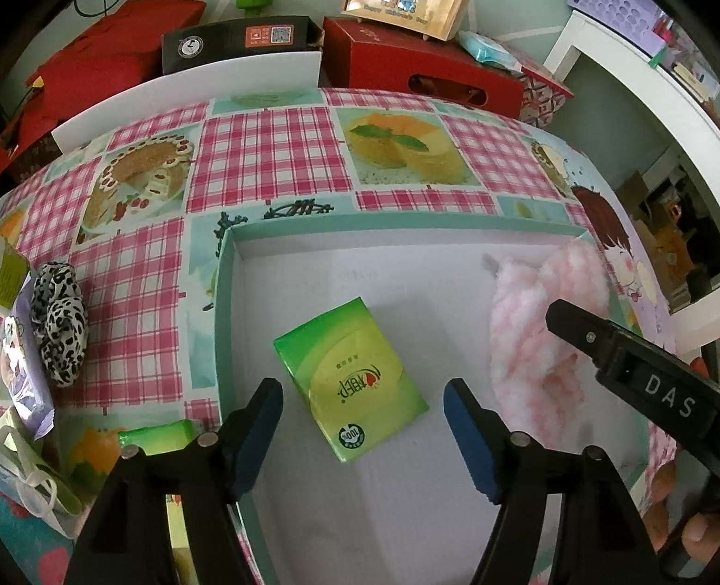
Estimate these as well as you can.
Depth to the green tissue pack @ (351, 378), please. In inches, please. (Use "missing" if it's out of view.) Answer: 4.6
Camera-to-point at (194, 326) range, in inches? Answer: 5.6
